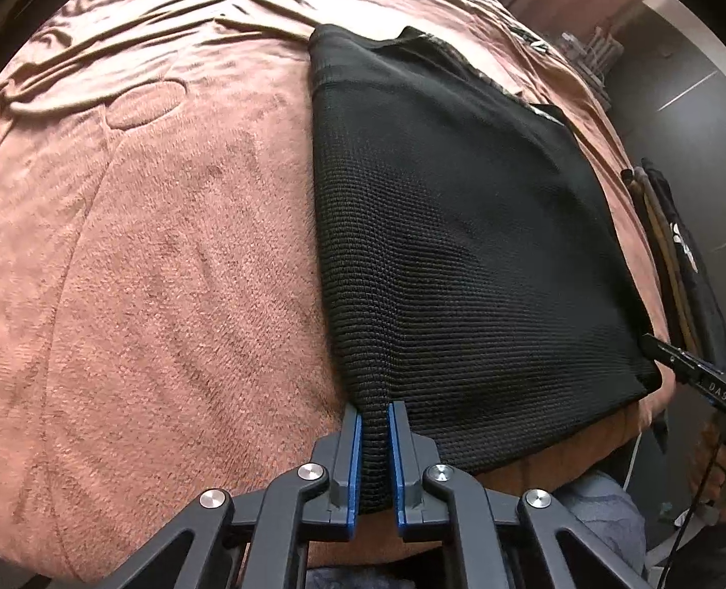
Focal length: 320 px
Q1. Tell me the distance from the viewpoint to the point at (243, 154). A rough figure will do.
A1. The camera sees the point at (243, 154) at a depth of 14 cm.

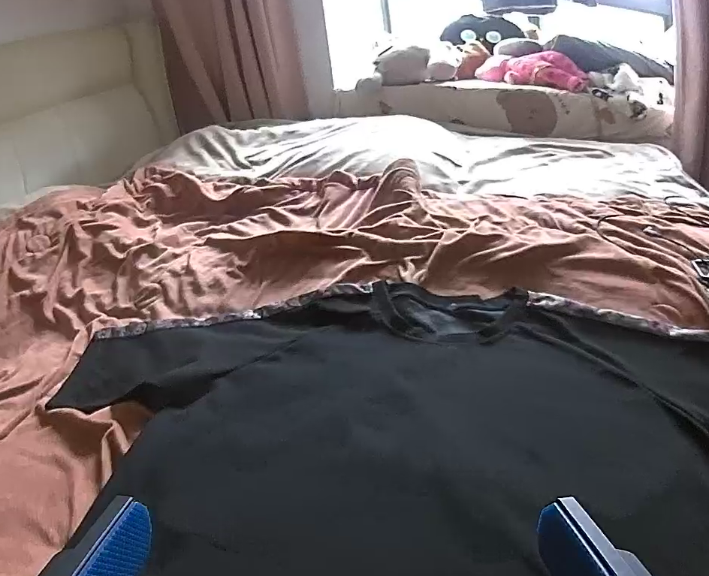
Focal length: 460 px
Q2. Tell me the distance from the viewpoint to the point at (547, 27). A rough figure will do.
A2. The camera sees the point at (547, 27) at a depth of 165 cm.

